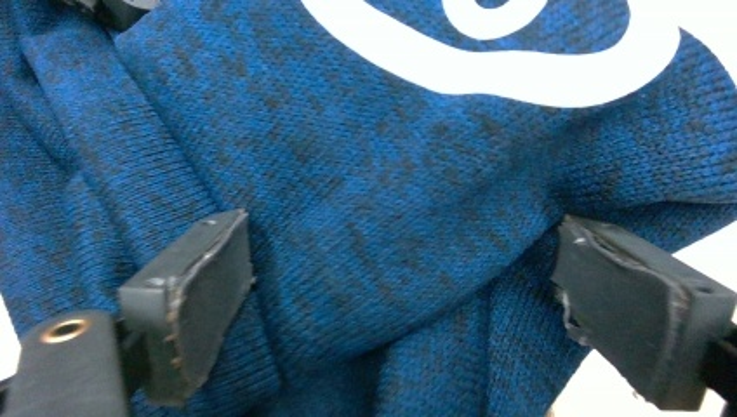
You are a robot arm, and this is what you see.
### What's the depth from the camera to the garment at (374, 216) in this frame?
Roughly 110 millimeters

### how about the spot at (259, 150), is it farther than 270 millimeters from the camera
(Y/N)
N

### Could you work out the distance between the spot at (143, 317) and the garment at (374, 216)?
Roughly 63 millimeters

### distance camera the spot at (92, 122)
Roughly 119 millimeters

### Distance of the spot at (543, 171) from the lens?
Roughly 94 millimeters

